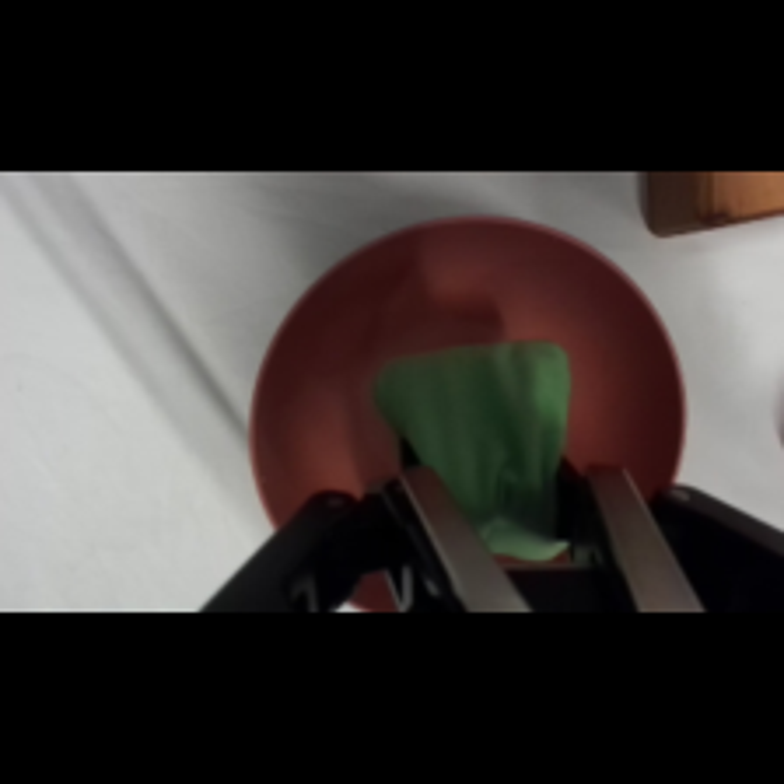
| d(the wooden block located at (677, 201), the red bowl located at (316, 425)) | 189 mm |
